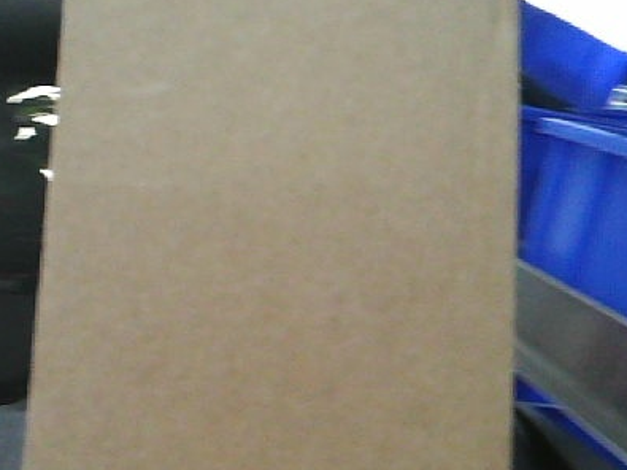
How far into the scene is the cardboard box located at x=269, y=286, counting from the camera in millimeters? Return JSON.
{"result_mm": 84}
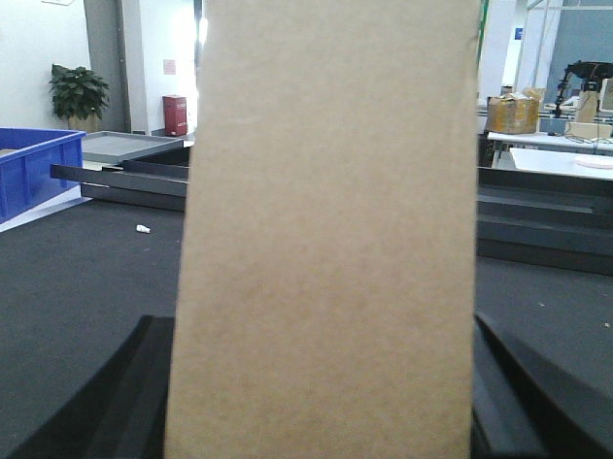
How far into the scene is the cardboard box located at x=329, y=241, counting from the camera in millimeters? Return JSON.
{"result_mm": 85}
